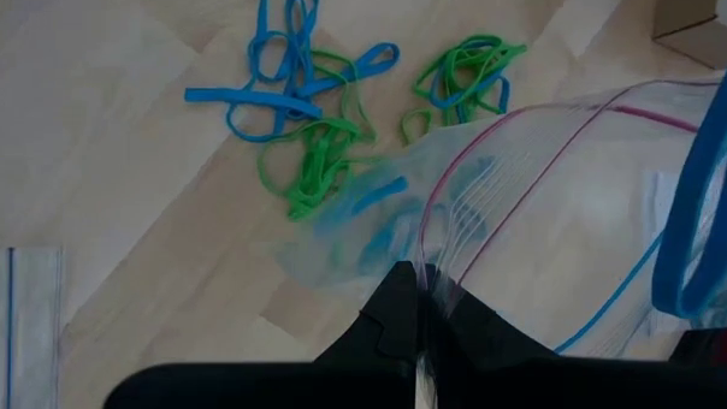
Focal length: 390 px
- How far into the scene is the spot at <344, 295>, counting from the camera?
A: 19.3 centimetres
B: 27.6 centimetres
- B
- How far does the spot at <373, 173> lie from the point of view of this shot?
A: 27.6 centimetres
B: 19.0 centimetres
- A
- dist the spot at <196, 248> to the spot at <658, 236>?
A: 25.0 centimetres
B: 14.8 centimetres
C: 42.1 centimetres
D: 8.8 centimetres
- C
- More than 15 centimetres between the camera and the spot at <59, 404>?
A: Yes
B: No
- A
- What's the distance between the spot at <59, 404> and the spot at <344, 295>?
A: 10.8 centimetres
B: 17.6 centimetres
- B
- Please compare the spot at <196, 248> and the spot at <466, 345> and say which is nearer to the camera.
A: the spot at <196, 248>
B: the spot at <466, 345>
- B
